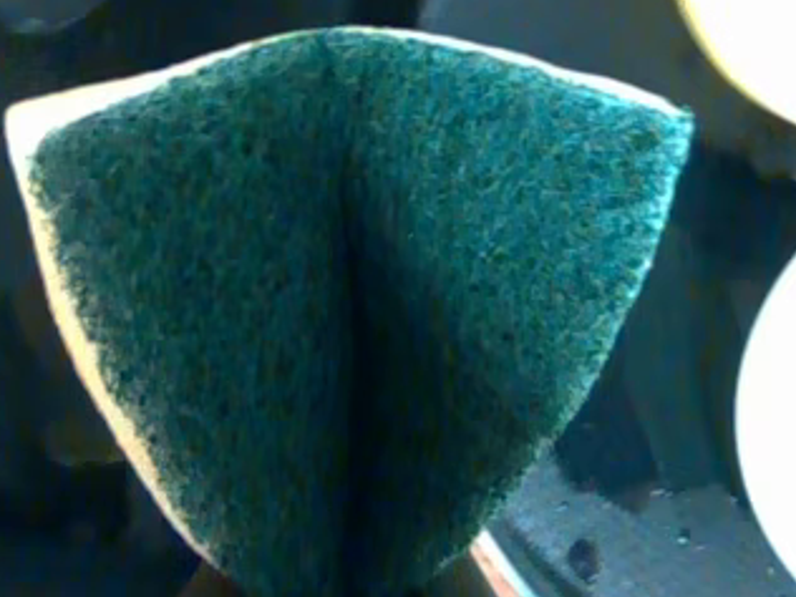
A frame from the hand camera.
In camera coordinates, the green scouring sponge has a depth of 0.08 m.
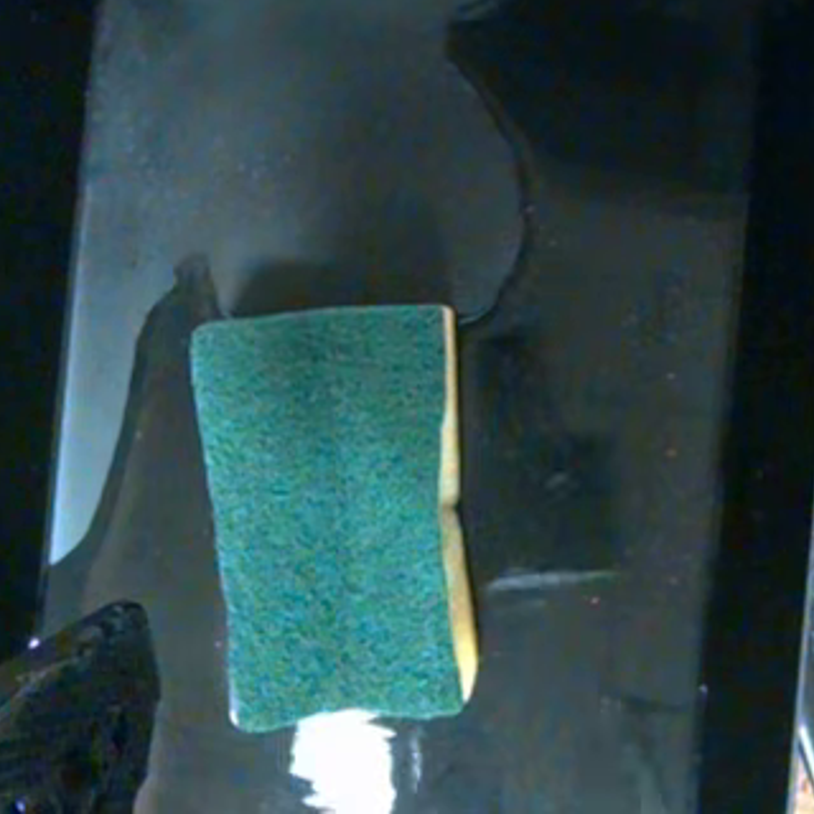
In camera coordinates, the sponge has a depth of 0.18 m.
